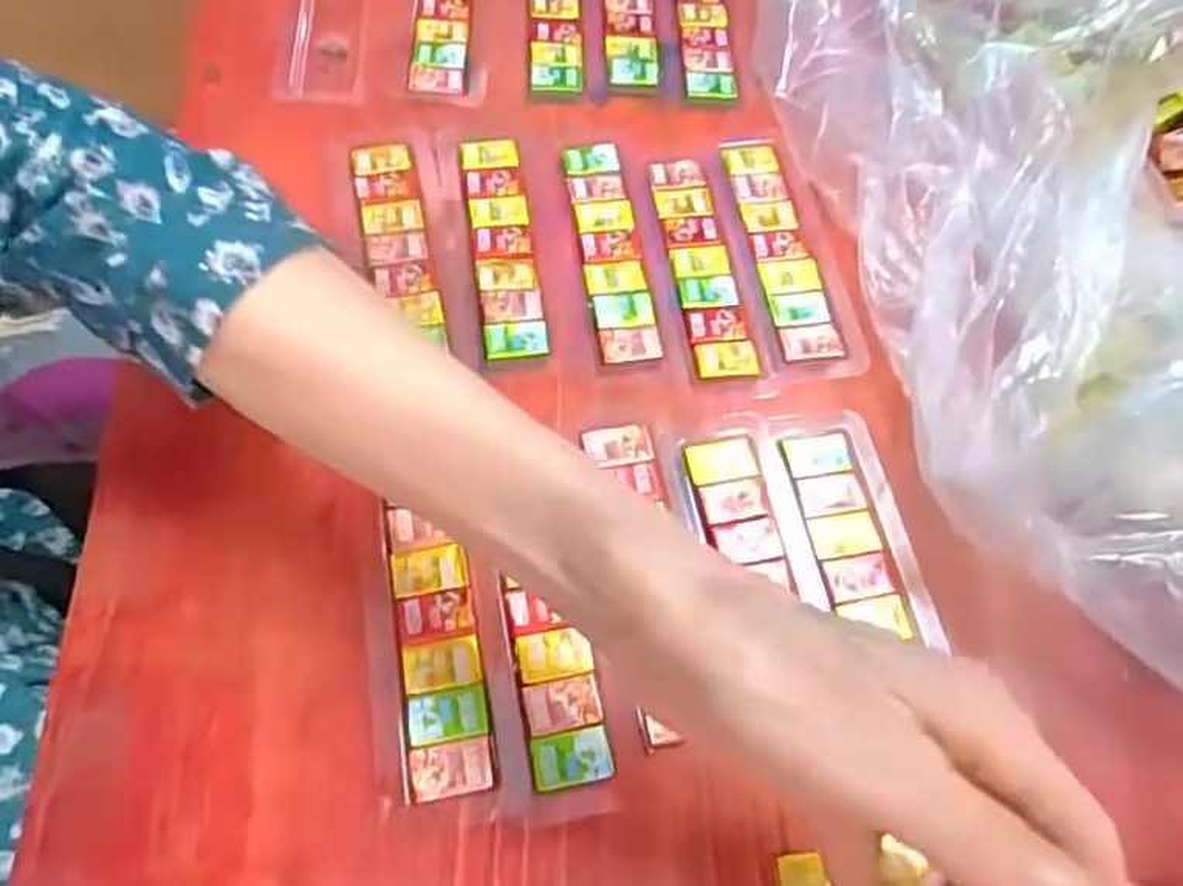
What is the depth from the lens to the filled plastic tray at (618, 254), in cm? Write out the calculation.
Opposite edges: (585, 144), (634, 363)
Physical size across the line of sight ≈ 9.9 cm
Apparent size = √((634 − 585)² + (363 − 144)²) = 224 px
Focal length ≈ 860 px
Depth = focal length × physical size ÷ apparent size = 860 × 9.9 ÷ 224 = 38.0 cm
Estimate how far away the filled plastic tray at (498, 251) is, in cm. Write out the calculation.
Opposite edges: (488, 138), (517, 361)
Physical size across the line of sight ≈ 9.8 cm
Apparent size = √((517 − 488)² + (361 − 138)²) = 225 px
Depth = focal length × physical size ÷ apparent size = 860 × 9.8 ÷ 225 = 37.5 cm
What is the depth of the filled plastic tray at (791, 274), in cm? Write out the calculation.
Opposite edges: (753, 138), (827, 377)
Physical size across the line of sight ≈ 11.2 cm
Apparent size = √((827 − 753)² + (377 − 138)²) = 250 px
Depth = focal length × physical size ÷ apparent size = 860 × 11.2 ÷ 250 = 38.5 cm
